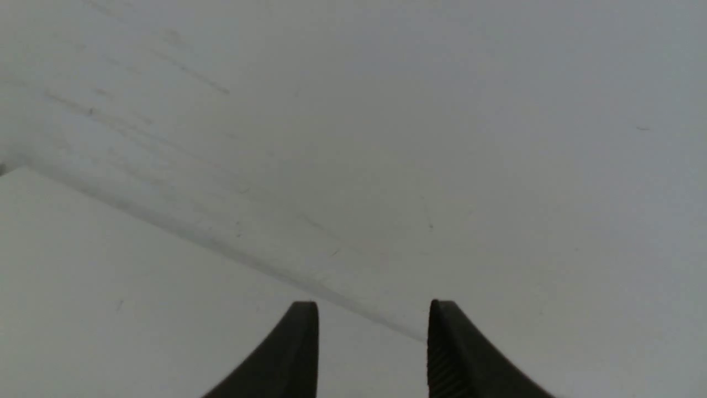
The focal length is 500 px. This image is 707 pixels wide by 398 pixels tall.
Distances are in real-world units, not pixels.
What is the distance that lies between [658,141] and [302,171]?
493 mm

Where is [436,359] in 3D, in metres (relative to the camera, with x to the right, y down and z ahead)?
(0.017, 0.033, 0.107)

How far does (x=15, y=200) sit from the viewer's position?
641 mm

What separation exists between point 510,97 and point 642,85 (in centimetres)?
15.8

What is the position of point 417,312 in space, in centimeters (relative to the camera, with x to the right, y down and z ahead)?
(9.8, 17.6, 82.0)

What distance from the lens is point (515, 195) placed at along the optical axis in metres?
0.740

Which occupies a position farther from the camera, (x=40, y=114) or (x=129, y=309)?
(x=40, y=114)

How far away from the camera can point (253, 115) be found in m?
0.703

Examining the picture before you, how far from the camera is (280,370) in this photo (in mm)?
84

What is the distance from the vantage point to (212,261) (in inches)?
28.83

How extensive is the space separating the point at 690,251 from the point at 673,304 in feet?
0.308

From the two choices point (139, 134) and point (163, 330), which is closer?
point (163, 330)

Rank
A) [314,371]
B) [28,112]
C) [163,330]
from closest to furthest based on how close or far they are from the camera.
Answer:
[314,371] < [163,330] < [28,112]

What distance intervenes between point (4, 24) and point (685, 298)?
1078mm

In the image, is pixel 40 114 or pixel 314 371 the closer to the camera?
pixel 314 371

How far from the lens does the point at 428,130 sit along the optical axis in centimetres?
70.5

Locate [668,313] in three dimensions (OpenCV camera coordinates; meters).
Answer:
(0.504, 0.175, 0.811)

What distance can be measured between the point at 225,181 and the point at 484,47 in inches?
15.98

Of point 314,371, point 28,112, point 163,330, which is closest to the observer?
point 314,371

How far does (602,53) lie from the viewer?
0.613 meters

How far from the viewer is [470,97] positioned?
0.681 meters

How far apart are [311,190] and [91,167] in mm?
319

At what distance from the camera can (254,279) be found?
0.740m
